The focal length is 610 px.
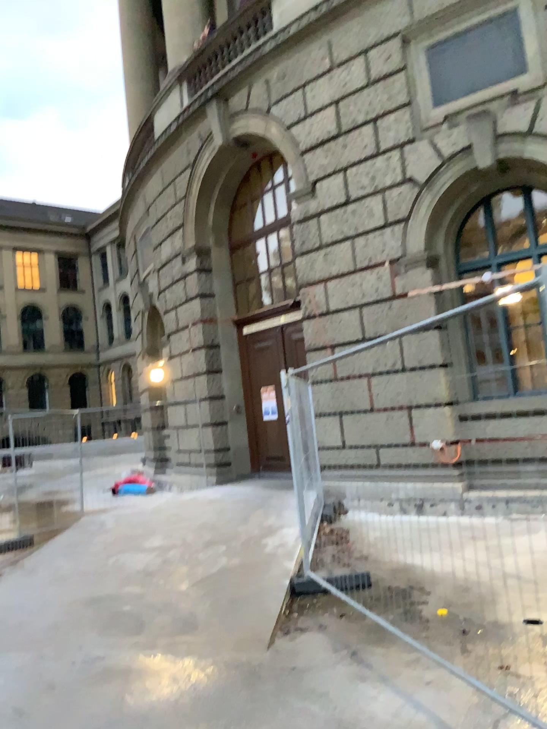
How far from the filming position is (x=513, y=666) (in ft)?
10.1

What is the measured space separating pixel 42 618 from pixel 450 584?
127 inches

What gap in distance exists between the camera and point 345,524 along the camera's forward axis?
4.57 meters

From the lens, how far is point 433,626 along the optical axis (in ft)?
10.7

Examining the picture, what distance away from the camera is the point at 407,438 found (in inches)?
136

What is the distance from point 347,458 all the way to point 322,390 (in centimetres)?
69

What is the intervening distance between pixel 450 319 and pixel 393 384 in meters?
0.78

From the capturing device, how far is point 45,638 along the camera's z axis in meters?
4.32

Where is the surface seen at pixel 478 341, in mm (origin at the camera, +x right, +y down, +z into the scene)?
(950, -68, 2787)

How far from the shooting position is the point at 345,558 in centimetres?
456

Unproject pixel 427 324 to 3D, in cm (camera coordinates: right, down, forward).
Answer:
(82, -17, 318)

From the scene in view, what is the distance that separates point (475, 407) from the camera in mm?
2773

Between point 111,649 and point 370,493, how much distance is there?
2051 millimetres

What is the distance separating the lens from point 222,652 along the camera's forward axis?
3961 millimetres

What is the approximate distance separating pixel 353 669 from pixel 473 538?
125 cm

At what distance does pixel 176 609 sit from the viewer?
15.6 ft

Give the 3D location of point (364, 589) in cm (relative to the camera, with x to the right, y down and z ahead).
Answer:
(65, 163, 423)
